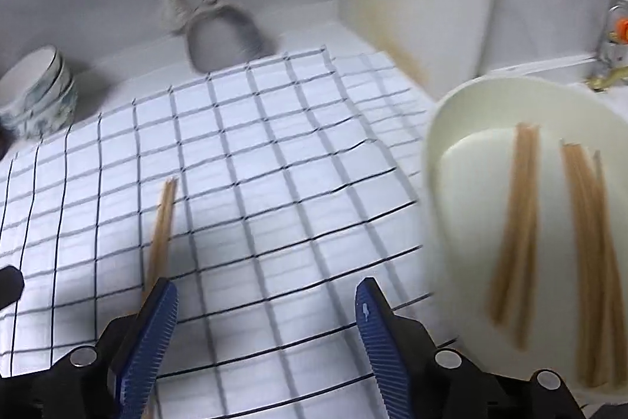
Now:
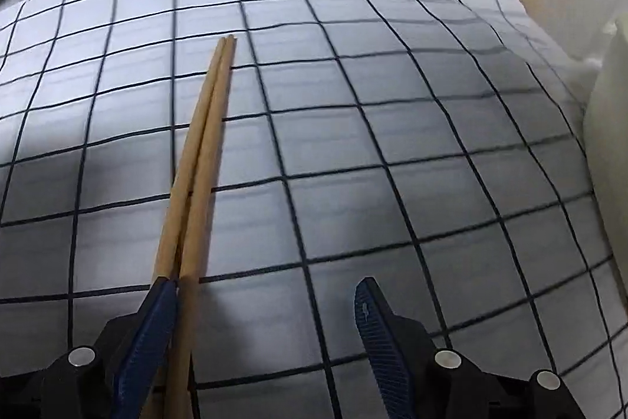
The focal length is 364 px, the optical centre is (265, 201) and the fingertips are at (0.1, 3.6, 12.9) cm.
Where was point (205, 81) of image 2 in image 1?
[158, 213]
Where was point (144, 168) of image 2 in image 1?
[128, 271]
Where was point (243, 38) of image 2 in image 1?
[181, 176]
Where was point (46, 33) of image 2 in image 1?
[58, 176]
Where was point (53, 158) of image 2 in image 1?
[78, 268]
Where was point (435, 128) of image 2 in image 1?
[297, 224]
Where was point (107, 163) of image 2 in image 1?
[108, 270]
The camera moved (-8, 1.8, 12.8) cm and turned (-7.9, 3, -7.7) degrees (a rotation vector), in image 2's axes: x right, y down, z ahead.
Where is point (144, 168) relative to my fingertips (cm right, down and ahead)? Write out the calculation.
Match in image 1: (128, 271)
Lens distortion: too large to triangulate
Estimated depth: about 15.9 cm
Right of the camera: about -5.5 cm
Down from the camera: about -1.5 cm
Offset = (right, down, depth) - fingertips = (-5.5, -1.5, 15.9) - (0.1, 3.6, 12.9) = (-5.6, -5.1, 3.0) cm
If I closed now, would that point be between the fingertips? no
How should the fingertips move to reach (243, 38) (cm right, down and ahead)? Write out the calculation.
Match in image 1: (181, 176)
Lens distortion: small
Without the rotation = (181, 176) rotated by (7.9, -3, 7.7) degrees = (166, 111)
Shift in x = 166 - 243 = -77 px
Pixels from centre = 166 - 265 = -99 px
Depth = (focal length * move right - pixels from centre * move ahead) / shift = (364 * (-8) - (-99) * 12.8) / (-77) = (-2912 - (-1267.2)) / (-77) = -1644.8 / (-77) = 21.4 cm
Right of the camera: about -1.4 cm
Down from the camera: about -10.3 cm
Offset = (right, down, depth) - fingertips = (-1.4, -10.3, 21.4) - (0.1, 3.6, 12.9) = (-1.5, -13.9, 8.5) cm
If I closed now, would that point be between the fingertips? no
